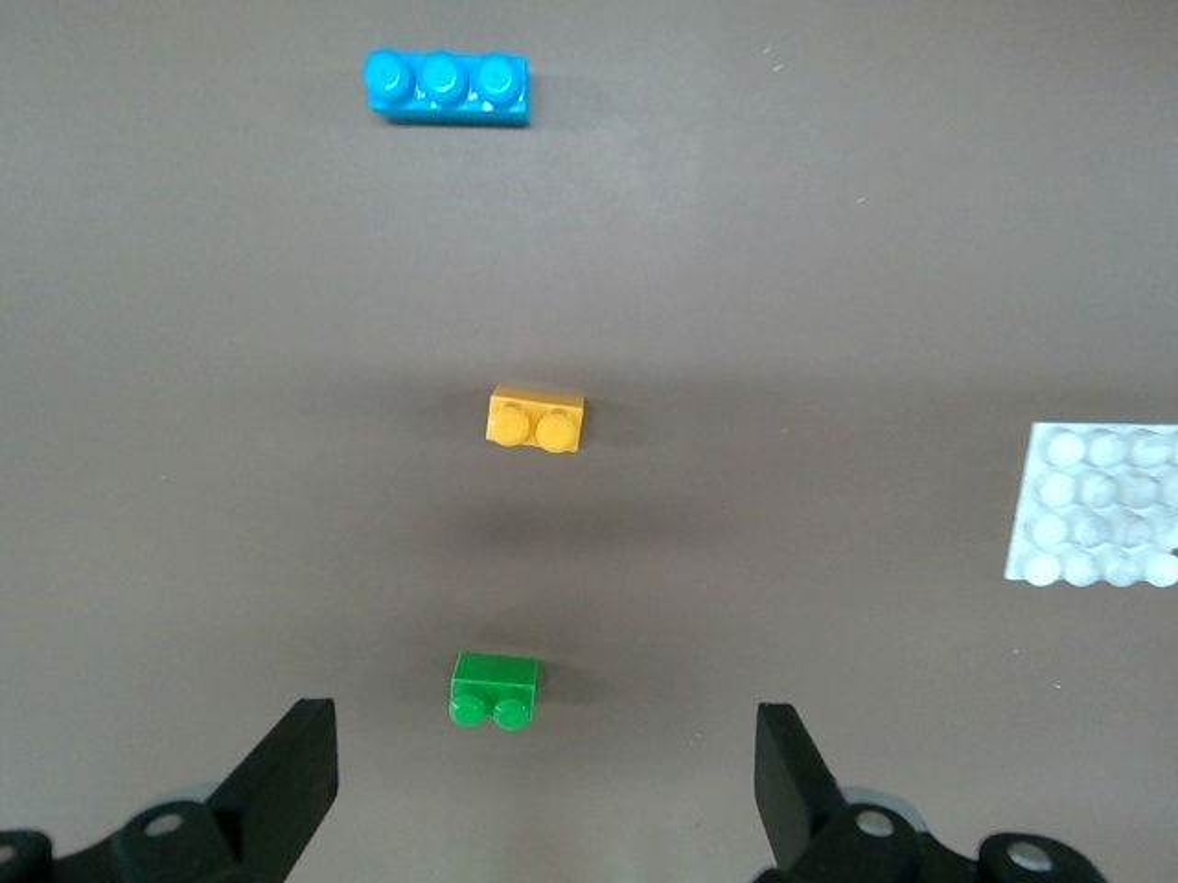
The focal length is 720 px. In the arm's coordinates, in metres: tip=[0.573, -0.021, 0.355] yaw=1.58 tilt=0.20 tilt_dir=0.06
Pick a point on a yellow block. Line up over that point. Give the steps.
Yellow block: pixel (534, 418)
Where the gripper would land: (573, 397)
Error right in the picture ~ -0.026 m
Error up in the picture ~ -0.011 m
Picture right, in the arm's axes = (cos(yaw), sin(yaw)) = (cos(1.58), sin(1.58)) = (-0.009, 1.000)
Picture up, in the arm's axes = (-sin(yaw), cos(yaw)) = (-1.000, -0.009)
Move = error right * picture right + error up * picture up = -0.026 * (-0.009, 1.000) + (-0.011) * (-1.000, -0.009) = (0.011, -0.026) m
New position = tip + move = (0.573, -0.021) + (0.011, -0.026) = (0.584, -0.047) m
Length of the move = sqrt(0.011**2 + (-0.026)**2) = 0.028 m
Lined up already (within 0.02 m)? 0.028 >= 0.02, so no
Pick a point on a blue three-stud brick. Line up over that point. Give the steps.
Blue three-stud brick: pixel (415, 87)
Where the gripper would land: (573, 397)
Error right in the picture ~ -0.087 m
Error up in the picture ~ 0.194 m
Picture right, in the arm's axes = (cos(yaw), sin(yaw)) = (cos(1.58), sin(1.58)) = (-0.009, 1.000)
Picture up, in the arm's axes = (-sin(yaw), cos(yaw)) = (-1.000, -0.009)
Move = error right * picture right + error up * picture up = -0.087 * (-0.009, 1.000) + 0.194 * (-1.000, -0.009) = (-0.193, -0.089) m
New position = tip + move = (0.573, -0.021) + (-0.193, -0.089) = (0.380, -0.110) m
Length of the move = sqrt((-0.193)**2 + (-0.089)**2) = 0.213 m
Lined up already (within 0.02 m)? 0.213 >= 0.02, so no
